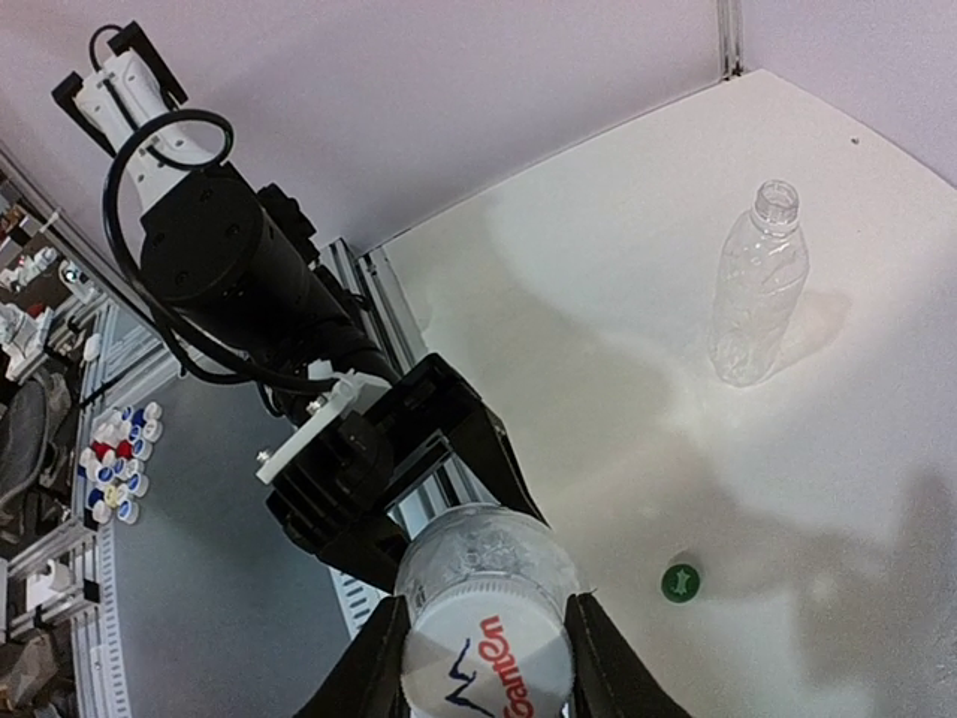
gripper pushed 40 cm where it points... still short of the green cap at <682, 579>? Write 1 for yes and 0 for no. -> 0
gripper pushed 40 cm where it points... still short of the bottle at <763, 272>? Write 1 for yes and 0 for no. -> 0
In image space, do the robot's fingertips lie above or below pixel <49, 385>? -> below
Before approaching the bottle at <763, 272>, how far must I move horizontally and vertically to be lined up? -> 18 cm to the right, 1 cm up
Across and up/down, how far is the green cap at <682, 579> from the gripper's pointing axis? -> 15 cm to the right, 20 cm down
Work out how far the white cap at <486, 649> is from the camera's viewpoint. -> roughly 8 cm
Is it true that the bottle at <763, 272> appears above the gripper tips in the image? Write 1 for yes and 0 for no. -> 1
